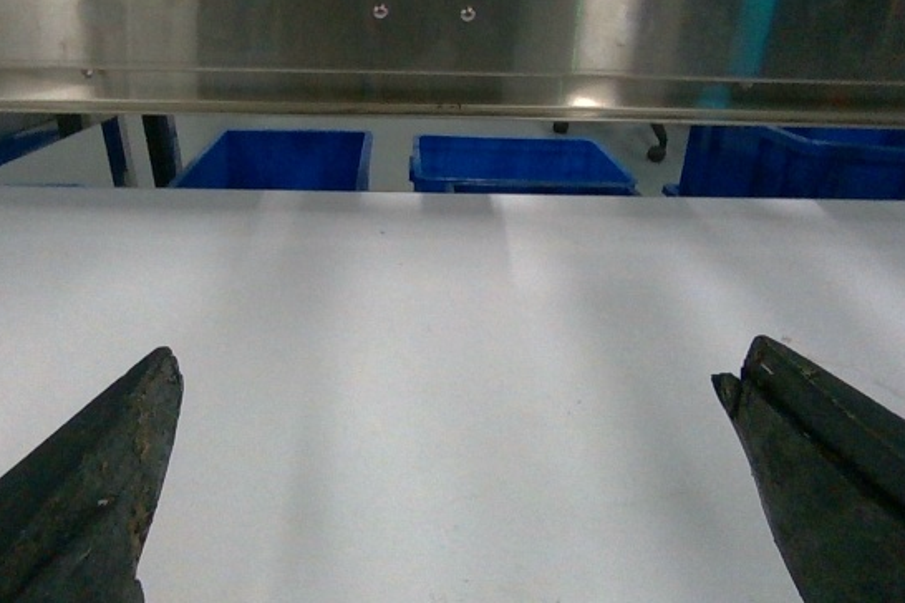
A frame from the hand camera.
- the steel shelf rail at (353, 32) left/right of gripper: left
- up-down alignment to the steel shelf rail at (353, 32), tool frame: down by 0.048 m
